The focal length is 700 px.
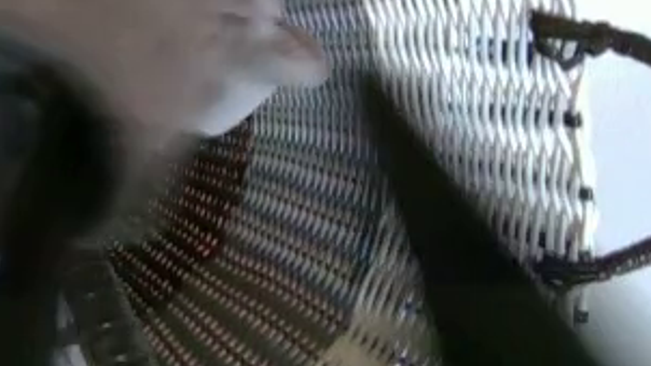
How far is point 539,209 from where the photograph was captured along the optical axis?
0.416 m

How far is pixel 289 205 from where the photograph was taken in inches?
22.83

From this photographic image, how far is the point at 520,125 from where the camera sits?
0.420 metres

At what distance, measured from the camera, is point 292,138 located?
0.574m

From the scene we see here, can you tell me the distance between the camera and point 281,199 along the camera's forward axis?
0.586 metres

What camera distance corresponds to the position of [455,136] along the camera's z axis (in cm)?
44.6

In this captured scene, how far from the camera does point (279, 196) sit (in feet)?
1.927
